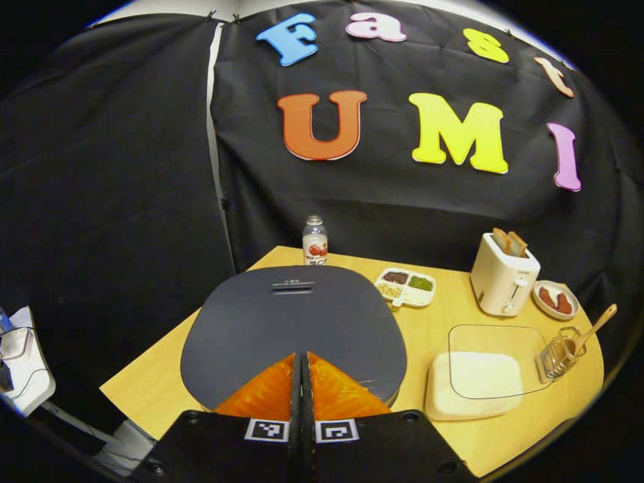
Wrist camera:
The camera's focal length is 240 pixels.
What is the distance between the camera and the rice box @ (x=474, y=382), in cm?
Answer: 22.8
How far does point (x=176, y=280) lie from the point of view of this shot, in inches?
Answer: 30.4
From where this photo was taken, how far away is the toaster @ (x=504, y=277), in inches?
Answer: 14.8
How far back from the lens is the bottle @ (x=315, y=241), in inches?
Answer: 22.3
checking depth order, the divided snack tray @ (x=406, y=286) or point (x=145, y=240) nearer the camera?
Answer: divided snack tray @ (x=406, y=286)
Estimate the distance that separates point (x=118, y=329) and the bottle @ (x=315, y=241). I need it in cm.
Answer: 80.6
